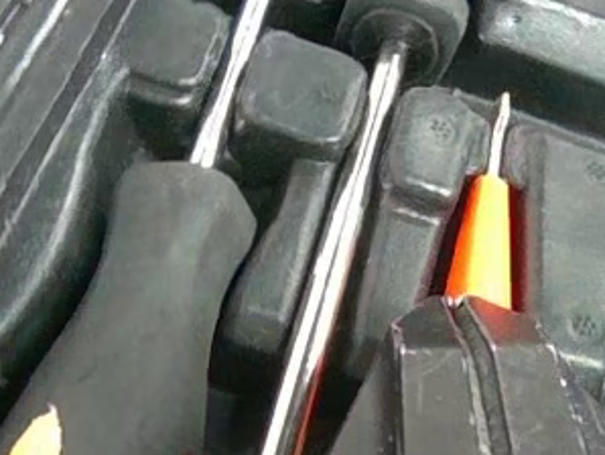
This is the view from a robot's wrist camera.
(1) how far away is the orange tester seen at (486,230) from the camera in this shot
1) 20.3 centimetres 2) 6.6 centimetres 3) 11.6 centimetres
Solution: 3
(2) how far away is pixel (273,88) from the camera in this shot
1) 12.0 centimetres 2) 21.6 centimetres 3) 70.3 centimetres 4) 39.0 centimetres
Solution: 1
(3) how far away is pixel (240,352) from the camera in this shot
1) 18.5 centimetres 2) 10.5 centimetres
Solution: 2
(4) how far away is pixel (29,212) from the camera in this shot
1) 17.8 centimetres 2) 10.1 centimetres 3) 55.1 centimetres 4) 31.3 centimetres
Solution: 2
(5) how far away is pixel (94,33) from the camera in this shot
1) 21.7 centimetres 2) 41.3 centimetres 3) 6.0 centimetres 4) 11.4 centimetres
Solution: 4
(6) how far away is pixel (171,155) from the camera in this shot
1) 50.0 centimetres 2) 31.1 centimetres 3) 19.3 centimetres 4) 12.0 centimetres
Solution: 4
